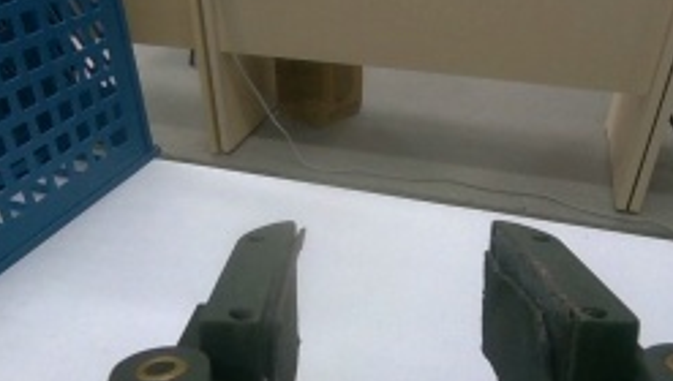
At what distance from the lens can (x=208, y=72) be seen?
68.77 inches

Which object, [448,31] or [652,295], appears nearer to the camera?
[652,295]

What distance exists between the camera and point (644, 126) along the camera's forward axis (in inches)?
57.82

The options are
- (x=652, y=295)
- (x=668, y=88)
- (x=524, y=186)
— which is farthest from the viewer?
(x=524, y=186)

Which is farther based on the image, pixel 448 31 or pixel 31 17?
pixel 448 31

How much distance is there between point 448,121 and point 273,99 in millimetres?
606

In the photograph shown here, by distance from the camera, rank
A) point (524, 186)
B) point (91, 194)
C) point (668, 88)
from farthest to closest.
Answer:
point (524, 186)
point (668, 88)
point (91, 194)

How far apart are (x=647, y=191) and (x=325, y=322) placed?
162.4 cm

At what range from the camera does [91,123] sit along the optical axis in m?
0.384

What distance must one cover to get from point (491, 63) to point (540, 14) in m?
0.160

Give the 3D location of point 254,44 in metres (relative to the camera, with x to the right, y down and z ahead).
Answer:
(-0.226, -0.402, 1.674)

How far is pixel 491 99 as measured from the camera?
7.354 ft

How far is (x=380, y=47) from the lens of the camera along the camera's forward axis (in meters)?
1.559

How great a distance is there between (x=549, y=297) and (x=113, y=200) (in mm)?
368

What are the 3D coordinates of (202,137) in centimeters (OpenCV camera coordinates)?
(-44.2, -17.4, 198.6)

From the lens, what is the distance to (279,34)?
5.352 ft

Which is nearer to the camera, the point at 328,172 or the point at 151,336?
the point at 151,336

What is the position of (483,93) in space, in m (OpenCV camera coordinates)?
(0.560, -0.364, 2.275)

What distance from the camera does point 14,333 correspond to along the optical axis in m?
0.290

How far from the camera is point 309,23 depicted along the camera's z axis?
62.28 inches

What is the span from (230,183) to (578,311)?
36.1cm

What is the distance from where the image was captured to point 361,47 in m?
1.575

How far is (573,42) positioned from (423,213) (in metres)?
1.205
